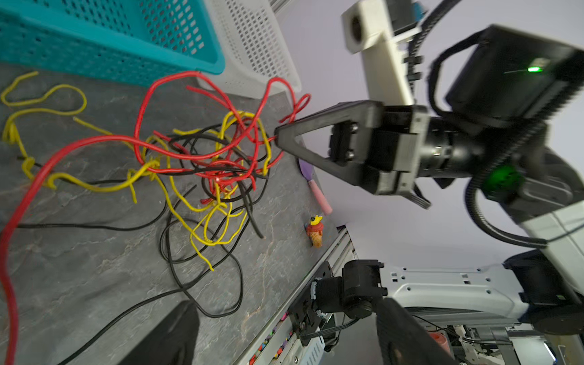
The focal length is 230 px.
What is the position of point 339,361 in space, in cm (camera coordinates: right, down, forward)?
(10.1, 35.9, 49.3)

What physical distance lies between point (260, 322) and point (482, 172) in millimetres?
338

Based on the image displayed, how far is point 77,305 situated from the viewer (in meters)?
0.193

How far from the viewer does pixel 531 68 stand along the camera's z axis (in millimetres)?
167

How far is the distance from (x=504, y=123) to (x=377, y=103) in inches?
4.17

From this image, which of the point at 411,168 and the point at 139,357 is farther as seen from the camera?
the point at 411,168

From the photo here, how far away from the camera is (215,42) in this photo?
31.0 cm

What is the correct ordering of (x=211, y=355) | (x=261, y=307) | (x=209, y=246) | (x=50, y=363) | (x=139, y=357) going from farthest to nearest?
(x=261, y=307), (x=209, y=246), (x=211, y=355), (x=50, y=363), (x=139, y=357)

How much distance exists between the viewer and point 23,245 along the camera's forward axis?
178 millimetres

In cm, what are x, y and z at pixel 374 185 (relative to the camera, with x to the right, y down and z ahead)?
(6.6, 0.2, 18.4)

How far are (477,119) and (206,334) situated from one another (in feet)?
1.158

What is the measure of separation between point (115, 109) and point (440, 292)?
530mm

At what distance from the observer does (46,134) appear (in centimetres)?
21.3

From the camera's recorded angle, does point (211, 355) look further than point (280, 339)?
No

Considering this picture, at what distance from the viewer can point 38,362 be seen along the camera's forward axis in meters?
0.166

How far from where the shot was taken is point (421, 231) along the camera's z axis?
0.688 meters

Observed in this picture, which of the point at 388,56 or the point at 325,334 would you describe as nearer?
the point at 388,56

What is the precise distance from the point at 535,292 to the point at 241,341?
420 millimetres

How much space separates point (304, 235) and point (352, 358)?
0.959 ft

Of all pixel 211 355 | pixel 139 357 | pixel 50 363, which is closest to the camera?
pixel 139 357

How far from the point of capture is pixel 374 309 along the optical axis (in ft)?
1.297

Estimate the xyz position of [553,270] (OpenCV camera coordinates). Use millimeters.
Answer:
(369, 116, 336)

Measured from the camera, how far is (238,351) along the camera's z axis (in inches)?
12.00
